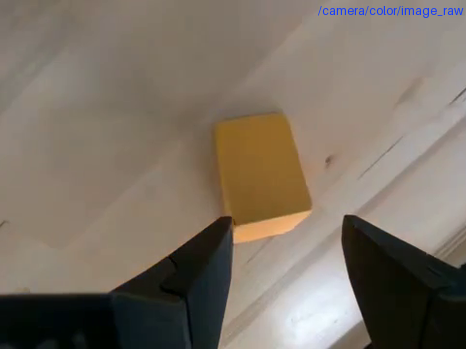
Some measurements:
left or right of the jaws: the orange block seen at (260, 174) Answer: Measured against the claw, the orange block seen at (260, 174) lies left.
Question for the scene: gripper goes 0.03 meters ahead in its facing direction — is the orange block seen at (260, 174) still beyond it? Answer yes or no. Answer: No
